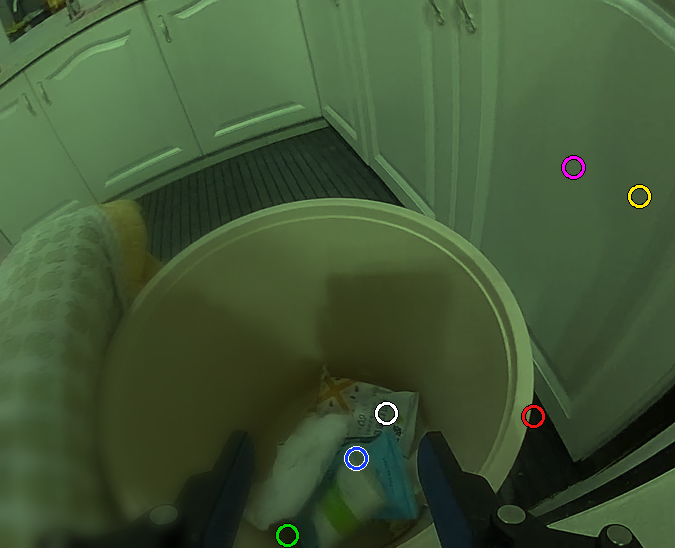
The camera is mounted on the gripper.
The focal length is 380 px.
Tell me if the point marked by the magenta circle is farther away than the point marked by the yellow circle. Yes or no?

yes

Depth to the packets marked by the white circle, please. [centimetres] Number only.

39

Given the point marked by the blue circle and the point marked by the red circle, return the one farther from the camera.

point marked by the red circle

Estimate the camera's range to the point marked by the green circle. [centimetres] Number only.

28

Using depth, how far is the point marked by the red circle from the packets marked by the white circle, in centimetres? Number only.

31

